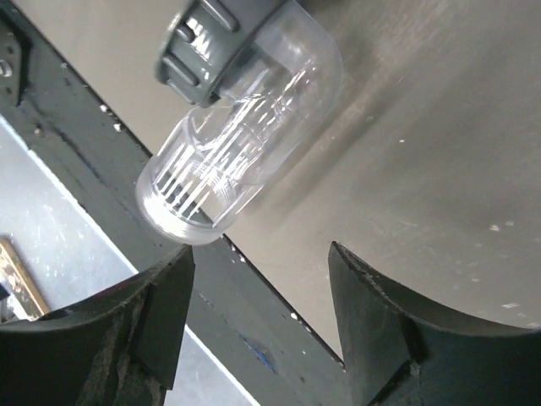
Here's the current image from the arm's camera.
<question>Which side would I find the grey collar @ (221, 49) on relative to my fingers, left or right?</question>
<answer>left</answer>
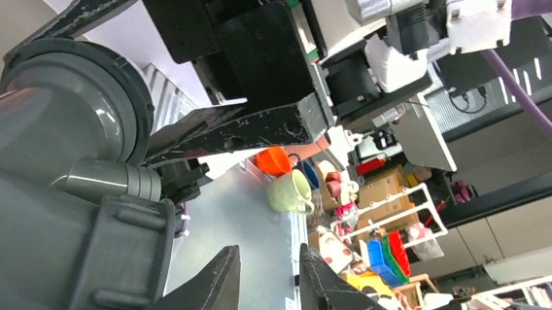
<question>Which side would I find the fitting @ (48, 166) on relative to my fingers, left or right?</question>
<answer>left</answer>
